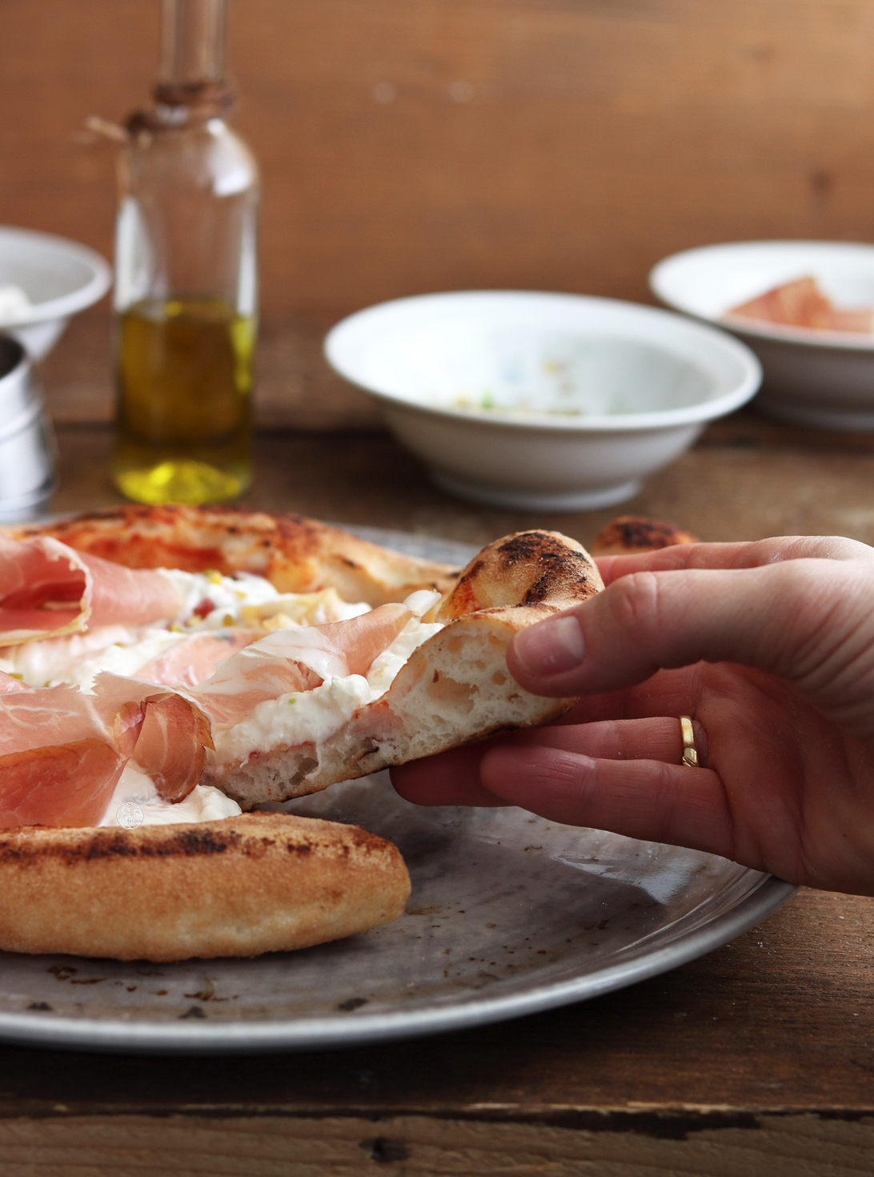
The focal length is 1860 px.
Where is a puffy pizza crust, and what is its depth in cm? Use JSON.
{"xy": [248, 548], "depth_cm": 64.4}
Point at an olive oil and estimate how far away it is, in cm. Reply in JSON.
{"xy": [184, 402], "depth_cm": 82.5}
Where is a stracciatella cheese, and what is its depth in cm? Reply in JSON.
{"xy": [325, 696], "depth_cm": 53.2}
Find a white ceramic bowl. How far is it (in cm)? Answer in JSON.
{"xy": [561, 383], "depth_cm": 96.9}
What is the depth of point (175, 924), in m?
0.485
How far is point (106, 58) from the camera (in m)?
1.115
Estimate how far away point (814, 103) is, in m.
1.207
